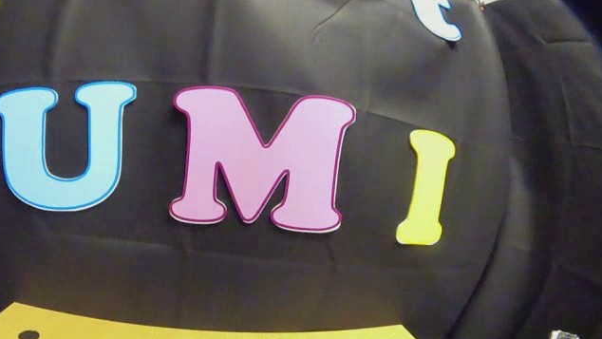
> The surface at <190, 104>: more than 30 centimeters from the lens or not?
Yes.
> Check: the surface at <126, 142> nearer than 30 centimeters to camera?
No.
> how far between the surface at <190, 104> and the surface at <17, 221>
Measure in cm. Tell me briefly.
Close to 51.4 centimeters.
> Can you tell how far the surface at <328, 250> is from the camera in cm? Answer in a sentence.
It's about 66.9 centimeters away.
